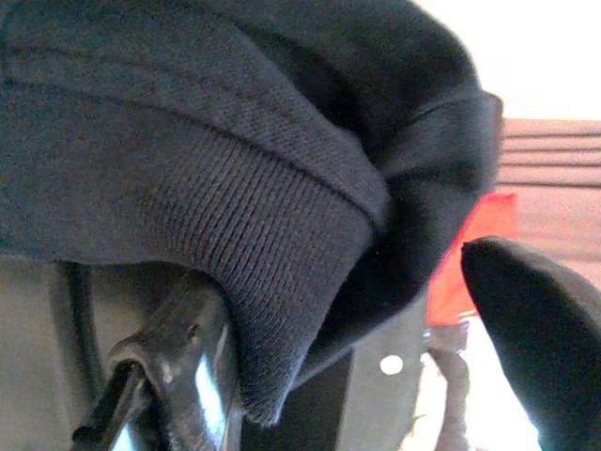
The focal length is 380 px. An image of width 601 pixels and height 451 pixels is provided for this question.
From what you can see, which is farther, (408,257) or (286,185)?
(408,257)

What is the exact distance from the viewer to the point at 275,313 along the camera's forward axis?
0.243 feet

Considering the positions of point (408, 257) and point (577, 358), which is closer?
point (577, 358)

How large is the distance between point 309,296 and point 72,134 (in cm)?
6.6

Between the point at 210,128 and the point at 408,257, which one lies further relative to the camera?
the point at 408,257

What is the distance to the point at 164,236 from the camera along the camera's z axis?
7.7 cm

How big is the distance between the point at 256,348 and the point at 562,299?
0.06 m

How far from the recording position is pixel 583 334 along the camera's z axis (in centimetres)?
6.6

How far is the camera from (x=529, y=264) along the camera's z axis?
8.2 centimetres

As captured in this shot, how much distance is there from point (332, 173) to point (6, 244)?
0.10m

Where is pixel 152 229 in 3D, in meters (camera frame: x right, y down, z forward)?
(-0.031, 0.002, 0.079)

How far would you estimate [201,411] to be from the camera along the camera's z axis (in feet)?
0.21

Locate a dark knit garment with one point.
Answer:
[189, 188]

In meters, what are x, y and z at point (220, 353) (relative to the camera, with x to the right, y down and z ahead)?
(-0.014, 0.023, 0.067)

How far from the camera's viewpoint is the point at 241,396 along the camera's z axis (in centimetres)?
8.1

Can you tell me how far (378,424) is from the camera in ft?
1.32

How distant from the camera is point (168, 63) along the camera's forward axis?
3.07 inches

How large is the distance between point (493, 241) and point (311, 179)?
0.169 ft
